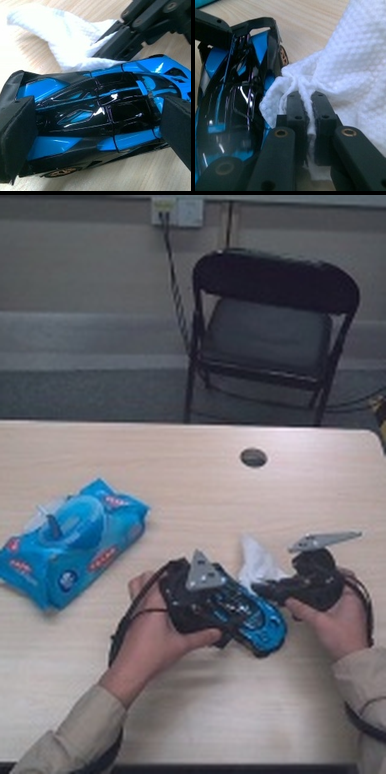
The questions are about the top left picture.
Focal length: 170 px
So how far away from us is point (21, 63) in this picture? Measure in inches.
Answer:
About 6.3 inches
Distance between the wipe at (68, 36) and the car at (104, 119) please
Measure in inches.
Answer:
About 3.7 inches
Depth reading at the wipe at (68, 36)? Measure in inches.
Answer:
About 6.1 inches
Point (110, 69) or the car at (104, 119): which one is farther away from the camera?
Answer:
Point (110, 69)
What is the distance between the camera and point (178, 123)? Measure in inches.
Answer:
About 3.1 inches
